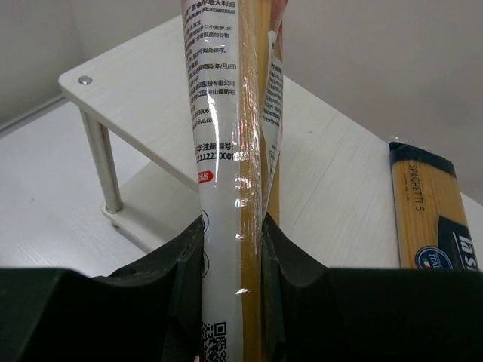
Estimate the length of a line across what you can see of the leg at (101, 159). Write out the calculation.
Actual size: about 2.5 cm
Endpoints: (94, 162), (113, 157)
Size in pixels = sqrt((113 - 94)^2 + (162 - 157)^2) = 20 px
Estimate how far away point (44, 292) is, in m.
0.032
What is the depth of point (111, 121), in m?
0.268
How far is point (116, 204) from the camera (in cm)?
49.4
